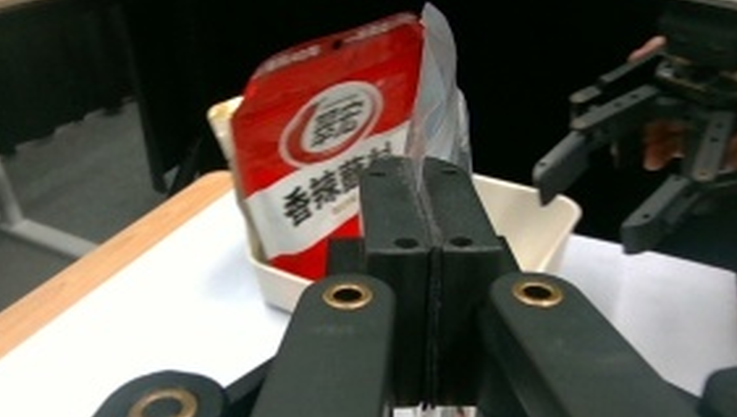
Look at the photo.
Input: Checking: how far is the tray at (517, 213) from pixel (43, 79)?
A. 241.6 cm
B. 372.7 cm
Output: A.
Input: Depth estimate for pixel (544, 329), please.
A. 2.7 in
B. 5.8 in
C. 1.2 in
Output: A.
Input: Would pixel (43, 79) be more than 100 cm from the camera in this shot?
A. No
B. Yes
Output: B.
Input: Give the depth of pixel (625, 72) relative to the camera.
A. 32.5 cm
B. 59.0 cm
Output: A.
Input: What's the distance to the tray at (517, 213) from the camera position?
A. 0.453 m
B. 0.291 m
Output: A.
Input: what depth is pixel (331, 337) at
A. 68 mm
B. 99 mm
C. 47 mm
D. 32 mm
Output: A.
